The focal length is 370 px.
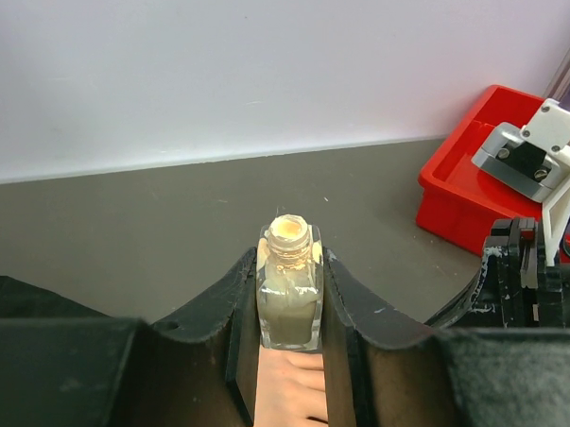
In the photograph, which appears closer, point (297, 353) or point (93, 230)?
point (297, 353)

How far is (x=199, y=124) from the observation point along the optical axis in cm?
53.8

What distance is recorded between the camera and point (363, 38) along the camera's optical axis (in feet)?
1.771

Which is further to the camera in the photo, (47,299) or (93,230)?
(93,230)

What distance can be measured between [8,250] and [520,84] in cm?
88.0

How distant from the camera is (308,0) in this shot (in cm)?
47.8

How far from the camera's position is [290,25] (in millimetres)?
490

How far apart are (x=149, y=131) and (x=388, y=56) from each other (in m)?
0.383

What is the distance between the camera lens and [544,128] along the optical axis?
6.82 inches

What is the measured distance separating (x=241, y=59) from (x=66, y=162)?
279 mm

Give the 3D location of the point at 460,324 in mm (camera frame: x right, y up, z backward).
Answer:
(104, -66, -217)

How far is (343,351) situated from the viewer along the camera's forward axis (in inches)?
2.70

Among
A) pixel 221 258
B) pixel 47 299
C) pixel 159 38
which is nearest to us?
pixel 47 299

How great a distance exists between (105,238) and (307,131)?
0.353 metres

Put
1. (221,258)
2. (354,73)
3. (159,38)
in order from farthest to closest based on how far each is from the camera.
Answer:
(354,73)
(159,38)
(221,258)

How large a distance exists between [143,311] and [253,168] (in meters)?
0.265

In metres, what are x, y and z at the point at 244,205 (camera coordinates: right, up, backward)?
(-0.052, 0.010, -0.475)

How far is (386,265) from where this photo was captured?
0.417 m

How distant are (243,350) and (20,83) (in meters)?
0.488

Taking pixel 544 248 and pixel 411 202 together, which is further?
pixel 411 202

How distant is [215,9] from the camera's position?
44.7cm

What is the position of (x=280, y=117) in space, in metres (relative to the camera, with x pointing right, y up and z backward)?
(-0.007, 0.150, -0.578)

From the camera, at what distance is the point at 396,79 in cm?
60.8
